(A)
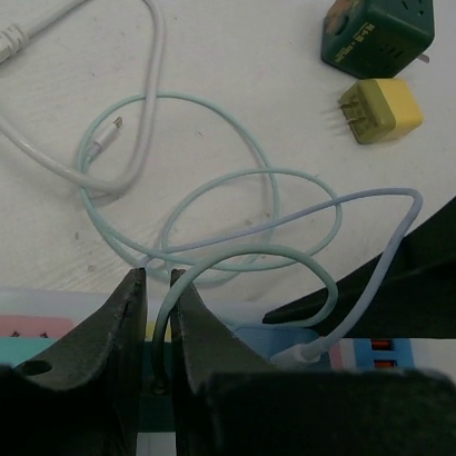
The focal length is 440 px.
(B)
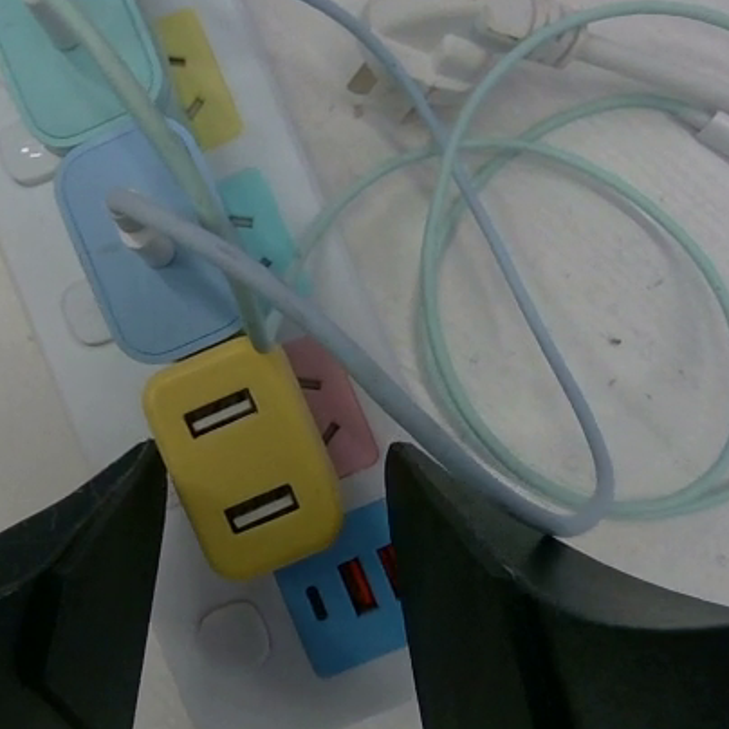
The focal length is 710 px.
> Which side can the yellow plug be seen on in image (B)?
left
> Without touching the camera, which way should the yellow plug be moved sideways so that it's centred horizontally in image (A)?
left
